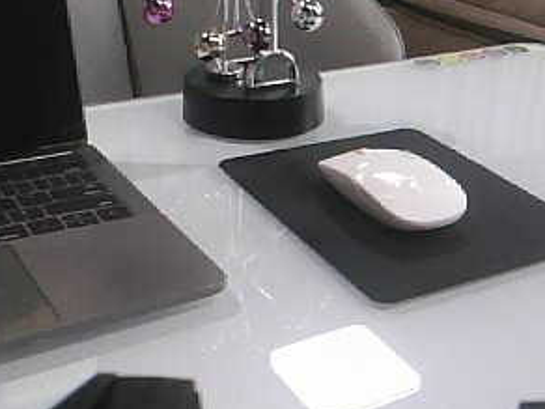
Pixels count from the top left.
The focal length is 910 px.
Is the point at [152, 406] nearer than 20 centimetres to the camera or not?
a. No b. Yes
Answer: b
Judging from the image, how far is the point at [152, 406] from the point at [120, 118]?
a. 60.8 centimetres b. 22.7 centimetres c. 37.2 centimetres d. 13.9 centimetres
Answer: a
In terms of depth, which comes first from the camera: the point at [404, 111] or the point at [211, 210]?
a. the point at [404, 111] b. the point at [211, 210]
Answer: b
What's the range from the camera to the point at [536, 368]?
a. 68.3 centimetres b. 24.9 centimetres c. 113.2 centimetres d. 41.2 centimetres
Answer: d
